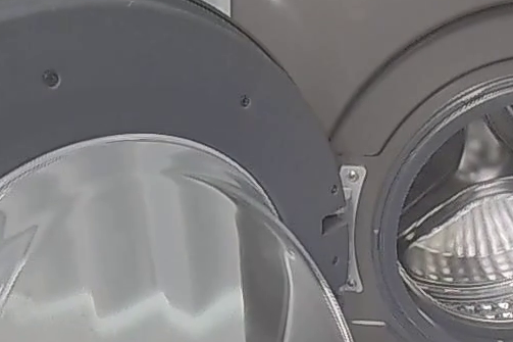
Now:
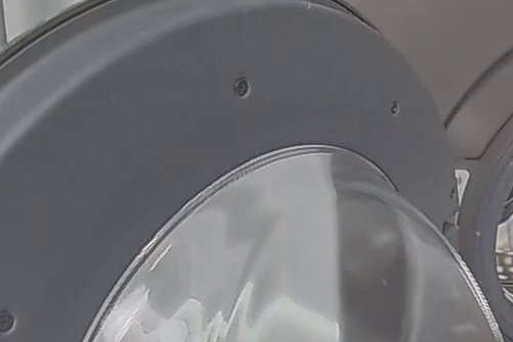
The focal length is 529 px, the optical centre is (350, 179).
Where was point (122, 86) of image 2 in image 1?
out of view
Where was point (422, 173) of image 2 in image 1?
[290, 167]
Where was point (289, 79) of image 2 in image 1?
[107, 71]
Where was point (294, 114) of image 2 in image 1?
[114, 104]
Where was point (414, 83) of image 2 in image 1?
[274, 77]
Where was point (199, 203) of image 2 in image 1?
[11, 180]
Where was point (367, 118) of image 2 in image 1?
[210, 110]
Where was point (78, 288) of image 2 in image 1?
out of view
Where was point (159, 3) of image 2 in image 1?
out of view
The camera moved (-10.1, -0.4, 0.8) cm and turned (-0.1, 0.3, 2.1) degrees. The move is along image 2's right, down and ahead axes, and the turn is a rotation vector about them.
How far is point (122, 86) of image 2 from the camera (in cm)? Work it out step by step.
Same point in image 1: out of view, so can't triangulate
Depth by eye ≈ 18.1 cm
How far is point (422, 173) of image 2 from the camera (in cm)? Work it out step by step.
Same point in image 1: (290, 167)
Lens distortion: small
With the camera's turn undone = (290, 167) rotated by (0.1, -0.3, -2.1) degrees = (287, 168)
Parallax in x = 287 - 422 = -135 px
Pixels from centre = 287 - 350 = -63 px
Depth = (focal length · move right - pixels from centre · move ahead) / parallax = (529 · (-10.1) - (-63) · 0.8) / (-135) = (-5342.9 - (-50.4)) / (-135) = -5292.5 / (-135) = 39.2 cm
